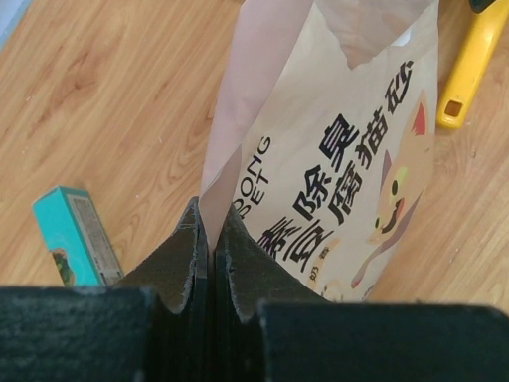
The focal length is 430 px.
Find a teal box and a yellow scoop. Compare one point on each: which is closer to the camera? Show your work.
Teal box: pixel (75, 235), depth ≈ 41.8 cm
Yellow scoop: pixel (484, 35), depth ≈ 33.9 cm
Depths: 33.9 < 41.8
Answer: yellow scoop
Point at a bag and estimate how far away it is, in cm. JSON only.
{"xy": [329, 160], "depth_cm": 19.0}
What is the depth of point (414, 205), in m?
0.300
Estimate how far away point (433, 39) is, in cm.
21.9
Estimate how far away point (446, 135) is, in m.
0.366
